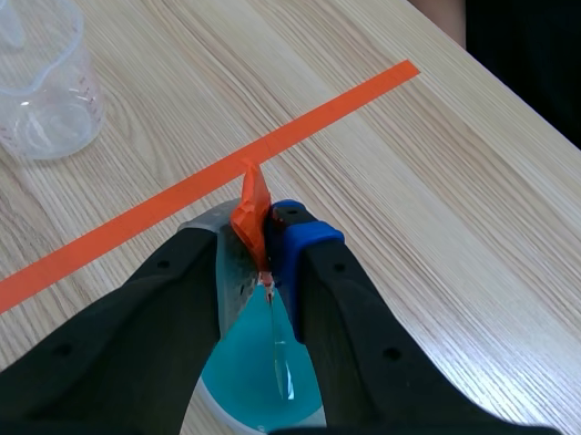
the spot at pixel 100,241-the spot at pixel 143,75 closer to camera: The spot at pixel 100,241.
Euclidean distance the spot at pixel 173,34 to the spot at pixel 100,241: 20.4 cm.
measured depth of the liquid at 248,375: 25.6 cm.
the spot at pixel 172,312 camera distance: 8.5 cm.
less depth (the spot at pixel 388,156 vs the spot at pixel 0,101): The spot at pixel 0,101.
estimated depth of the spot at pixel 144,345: 7.6 cm.
